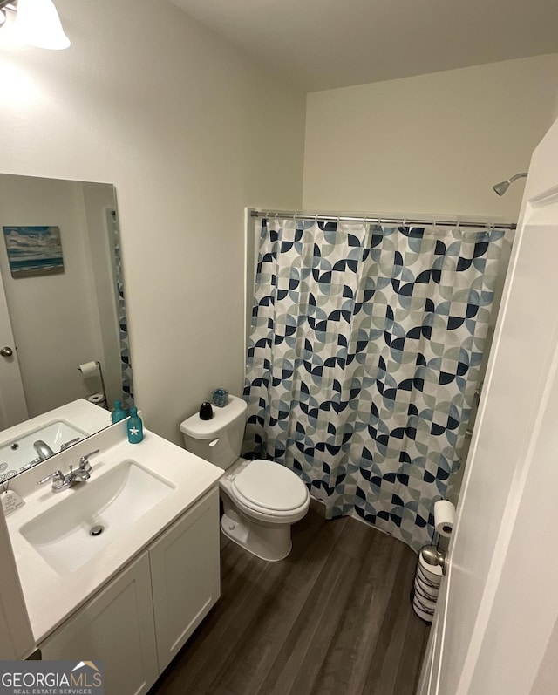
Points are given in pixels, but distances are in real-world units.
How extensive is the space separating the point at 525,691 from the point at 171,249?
5.82 ft

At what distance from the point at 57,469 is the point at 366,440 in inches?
61.6

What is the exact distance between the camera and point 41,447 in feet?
4.59

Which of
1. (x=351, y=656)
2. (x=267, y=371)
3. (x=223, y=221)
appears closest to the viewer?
(x=351, y=656)

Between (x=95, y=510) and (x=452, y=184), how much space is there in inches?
93.8

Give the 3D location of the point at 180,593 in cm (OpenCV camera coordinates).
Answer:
(-39, 96, 143)

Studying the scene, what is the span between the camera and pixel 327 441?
7.23 feet

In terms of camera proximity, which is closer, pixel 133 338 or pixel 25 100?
pixel 25 100

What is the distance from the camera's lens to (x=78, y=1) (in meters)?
1.21

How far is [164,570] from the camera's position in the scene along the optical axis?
1.32 m

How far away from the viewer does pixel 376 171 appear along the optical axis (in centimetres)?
226

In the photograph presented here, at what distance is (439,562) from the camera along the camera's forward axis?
106 cm

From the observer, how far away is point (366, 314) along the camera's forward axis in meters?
1.98

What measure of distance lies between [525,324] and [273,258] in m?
1.81

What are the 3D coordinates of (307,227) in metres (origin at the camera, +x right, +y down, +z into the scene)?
(0.16, -0.66, 2.02)

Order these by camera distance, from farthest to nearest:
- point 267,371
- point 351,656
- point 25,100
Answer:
point 267,371 → point 351,656 → point 25,100

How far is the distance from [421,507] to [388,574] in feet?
1.28

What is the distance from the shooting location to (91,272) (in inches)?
58.0

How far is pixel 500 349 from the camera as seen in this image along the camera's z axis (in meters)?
0.73

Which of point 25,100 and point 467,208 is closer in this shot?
point 25,100

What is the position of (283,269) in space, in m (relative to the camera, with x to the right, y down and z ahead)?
(0.03, -0.45, 2.13)

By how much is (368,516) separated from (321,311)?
4.26 feet

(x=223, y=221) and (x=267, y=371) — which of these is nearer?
(x=223, y=221)
